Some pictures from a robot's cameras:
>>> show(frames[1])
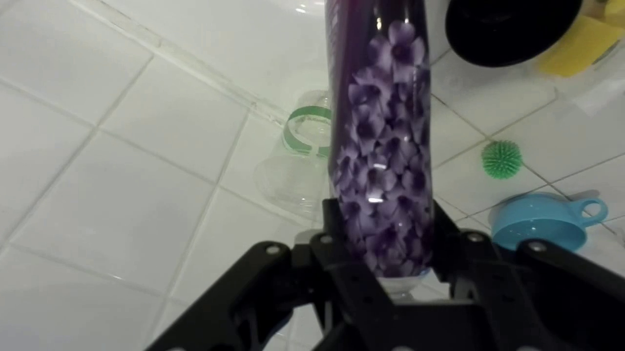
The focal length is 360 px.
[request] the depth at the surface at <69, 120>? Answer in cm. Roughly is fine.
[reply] 29 centimetres
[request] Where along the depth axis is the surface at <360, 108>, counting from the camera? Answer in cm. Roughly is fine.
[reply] 14 centimetres
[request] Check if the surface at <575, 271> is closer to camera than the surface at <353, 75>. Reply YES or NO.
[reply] YES
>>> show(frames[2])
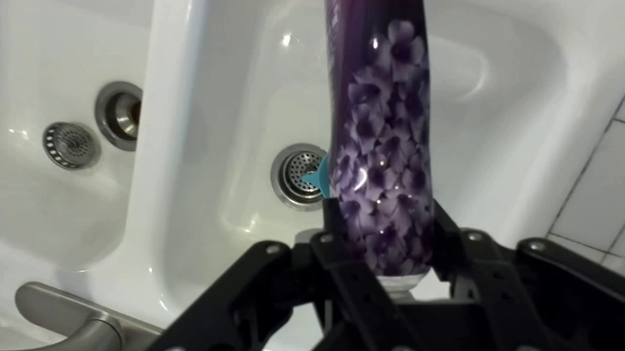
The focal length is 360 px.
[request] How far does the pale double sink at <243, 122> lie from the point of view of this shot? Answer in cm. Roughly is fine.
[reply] 55 centimetres
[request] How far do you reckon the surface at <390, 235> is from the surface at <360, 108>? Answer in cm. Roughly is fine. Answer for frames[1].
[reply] 5 centimetres
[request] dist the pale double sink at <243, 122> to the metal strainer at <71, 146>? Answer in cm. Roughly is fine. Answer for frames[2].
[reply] 30 centimetres
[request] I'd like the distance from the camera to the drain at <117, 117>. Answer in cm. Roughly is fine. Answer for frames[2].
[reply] 59 centimetres
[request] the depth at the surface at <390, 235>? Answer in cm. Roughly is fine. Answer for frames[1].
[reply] 14 centimetres
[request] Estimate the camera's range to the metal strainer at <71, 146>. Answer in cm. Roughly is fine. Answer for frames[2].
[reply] 59 centimetres
